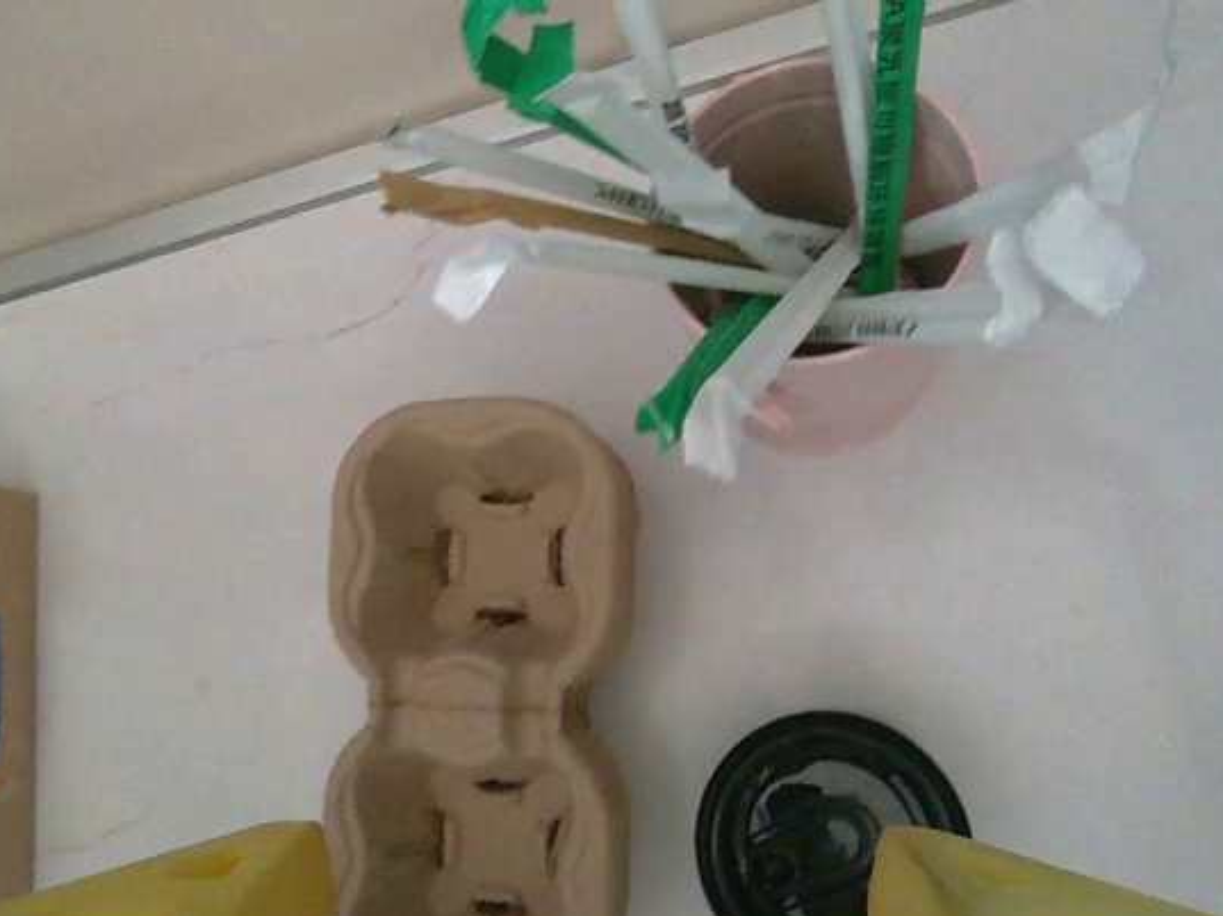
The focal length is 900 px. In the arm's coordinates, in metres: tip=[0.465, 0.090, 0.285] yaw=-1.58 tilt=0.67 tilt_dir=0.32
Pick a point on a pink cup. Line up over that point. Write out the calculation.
Pink cup: at (768, 126)
Spot straight below the gripper: (761, 745)
Gap right in the image ≈ 0.011 m
Gap up in the image ≈ 0.197 m
Image right, in the arm's axes = (cos(yaw), sin(yaw)) = (cos(-1.58), sin(-1.58)) = (-0.009, -1.000)
Image up, in the arm's axes = (-sin(yaw), cos(yaw)) = (1.000, -0.009)
Move = gap right * image right + gap up * image up = 0.011 * (-0.009, -1.000) + 0.197 * (1.000, -0.009) = (0.197, -0.013) m
Goal = tip + move = (0.465, 0.090) + (0.197, -0.013) = (0.662, 0.077) m
Length of the move = sqrt(0.197^2 + (-0.013)^2) = 0.197 m
Already lined up (within 0.02 m)? 0.197 >= 0.02, so no
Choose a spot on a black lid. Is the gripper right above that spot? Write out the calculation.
Black lid: at (800, 803)
Spot straight below the gripper: (761, 745)
Gap right in the image ≈ 0.013 m
Gap up in the image ≈ -0.020 m
Image right, in the arm's axes = (cos(yaw), sin(yaw)) = (cos(-1.58), sin(-1.58)) = (-0.009, -1.000)
Image up, in the arm's axes = (-sin(yaw), cos(yaw)) = (1.000, -0.009)
Move = gap right * image right + gap up * image up = 0.013 * (-0.009, -1.000) + (-0.020) * (1.000, -0.009) = (-0.020, -0.013) m
Goal = tip + move = (0.465, 0.090) + (-0.020, -0.013) = (0.445, 0.077) m
Length of the move = sqrt((-0.020)^2 + (-0.013)^2) = 0.024 m
Lined up (within 0.02 m)? 0.024 >= 0.02, so no
